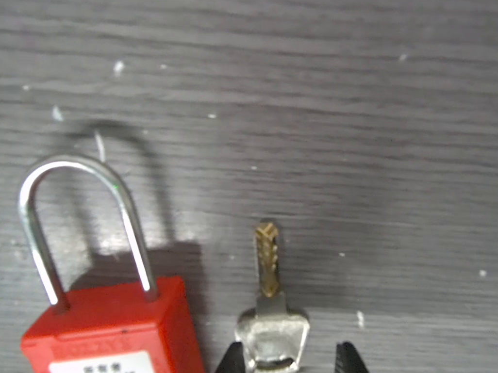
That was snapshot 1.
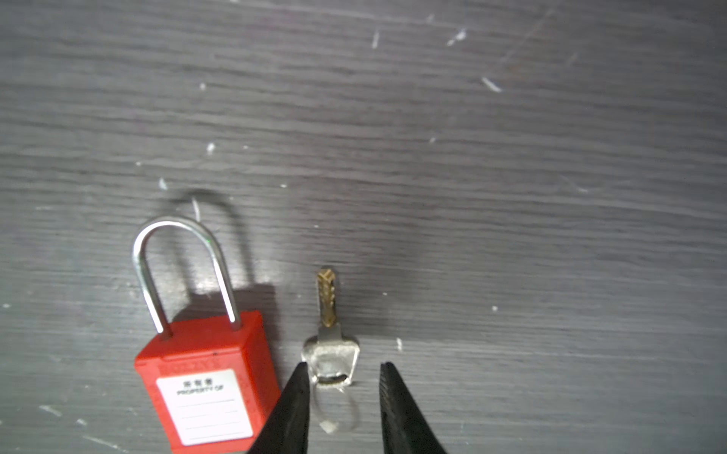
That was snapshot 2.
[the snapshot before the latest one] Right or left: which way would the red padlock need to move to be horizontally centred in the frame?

Right.

